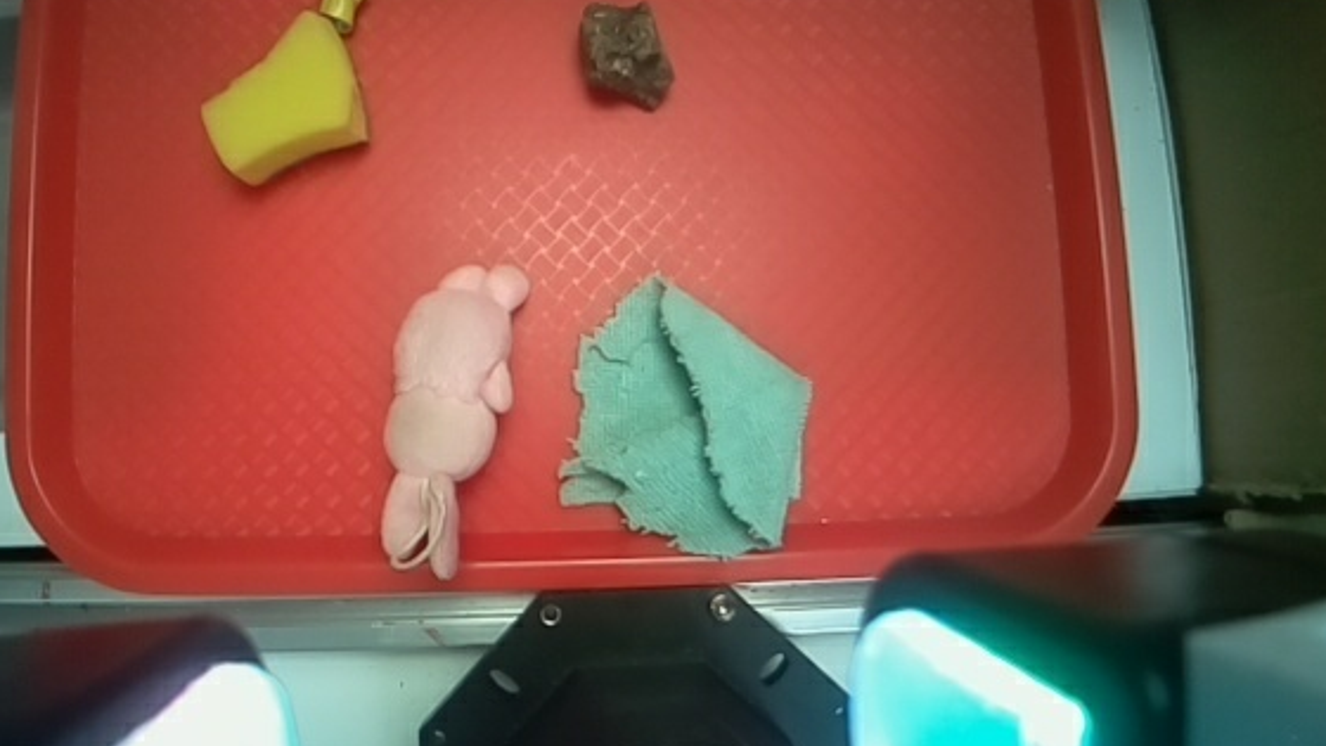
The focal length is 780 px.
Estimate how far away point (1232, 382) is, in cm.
29.6
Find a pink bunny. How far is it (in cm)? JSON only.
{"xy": [441, 420], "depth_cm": 24.7}
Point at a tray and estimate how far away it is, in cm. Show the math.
Location: (124, 406)
Edge pixels: (13, 203), (1116, 203)
Apparent span = 1116 - 13 = 1103 px
Real span ≈ 41.2 cm
Depth = focal length × real span / apparent span = 780 × 41.2 / 1103 = 29.1 cm
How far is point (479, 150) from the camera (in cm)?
29.0
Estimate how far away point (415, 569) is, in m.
0.269
